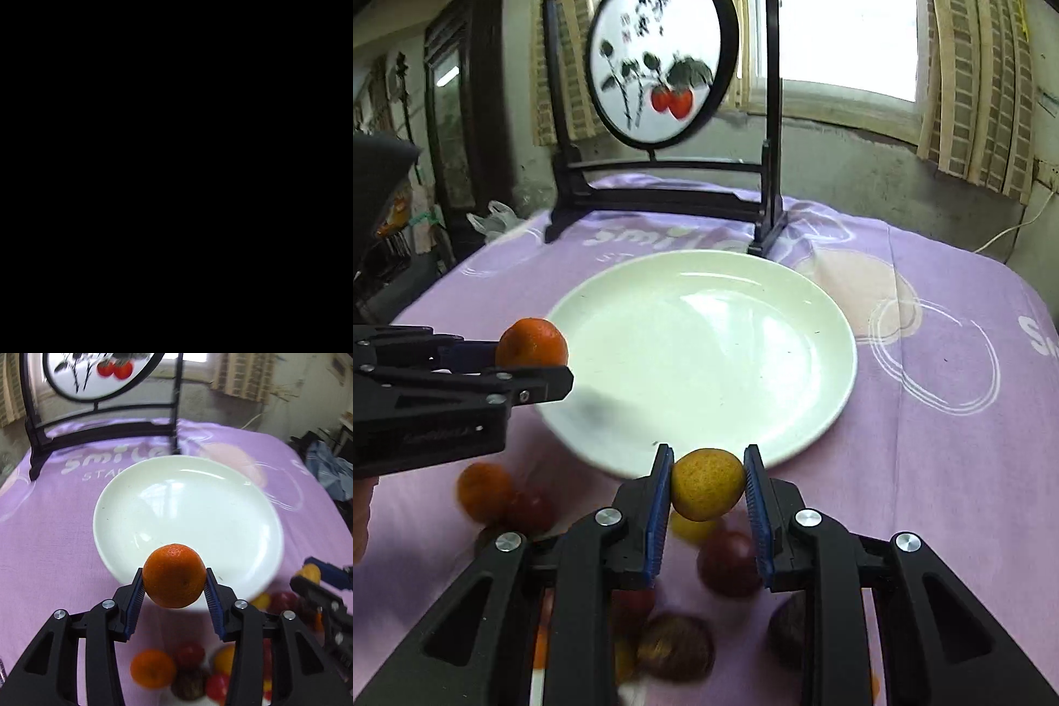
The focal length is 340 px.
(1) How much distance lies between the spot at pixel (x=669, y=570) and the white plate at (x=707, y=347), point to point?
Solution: 0.174 m
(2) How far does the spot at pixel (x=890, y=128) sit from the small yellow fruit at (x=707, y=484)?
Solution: 1.010 m
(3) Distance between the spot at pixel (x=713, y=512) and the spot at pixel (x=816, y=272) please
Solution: 0.316 m
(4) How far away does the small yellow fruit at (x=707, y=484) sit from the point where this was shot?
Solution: 0.098 m
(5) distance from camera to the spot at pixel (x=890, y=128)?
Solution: 0.664 m
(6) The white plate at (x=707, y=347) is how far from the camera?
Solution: 0.278 m
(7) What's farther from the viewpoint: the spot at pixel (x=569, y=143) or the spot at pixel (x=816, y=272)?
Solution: The spot at pixel (x=569, y=143)
